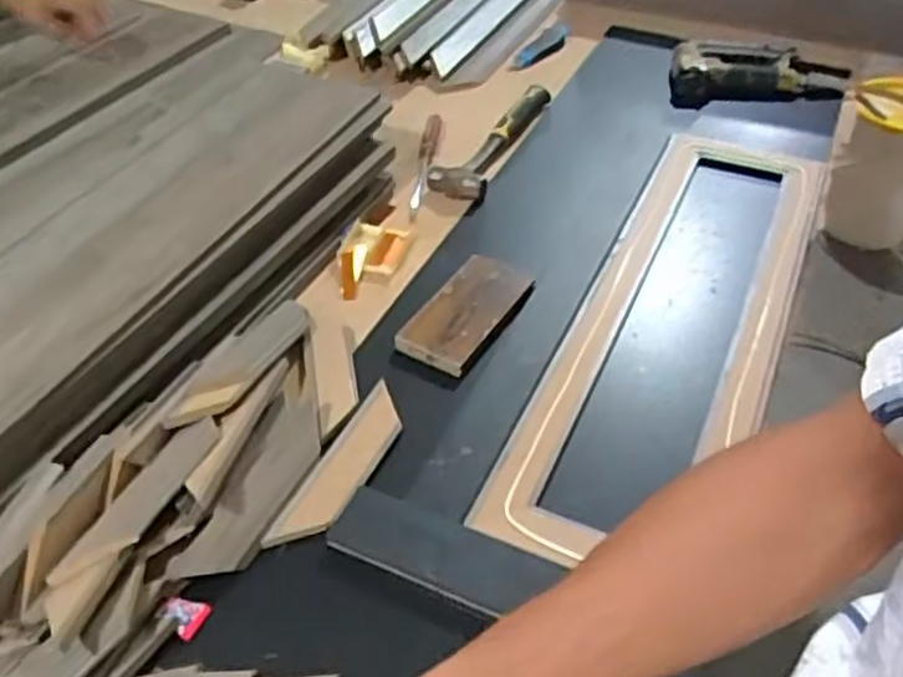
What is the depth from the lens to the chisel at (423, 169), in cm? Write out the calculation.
Opposite edges: (437, 114), (410, 222)
True size parallel to the image plane ≈ 14.3 cm
Size in pixels = √((437 − 410)² + (222 − 114)²) = 111 px
Focal length ≈ 810 px
Distance = focal length × true size ÷ size in pixels = 810 × 14.3 ÷ 111 = 104.4 cm
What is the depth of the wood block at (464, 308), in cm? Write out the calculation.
Opposite edges: (506, 263), (423, 363)
True size parallel to the image plane ≈ 13.3 cm
Size in pixels = √((506 − 423)² + (363 − 263)²) = 130 px
Distance = focal length × true size ÷ size in pixels = 810 × 13.3 ÷ 130 = 82.9 cm
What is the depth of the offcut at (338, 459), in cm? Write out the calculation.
Opposite edges: (385, 383), (261, 549)
True size parallel to the image plane ≈ 17.7 cm
Size in pixels = √((385 − 261)² + (549 − 383)²) = 207 px
Distance = focal length × true size ÷ size in pixels = 810 × 17.7 ÷ 207 = 69.3 cm
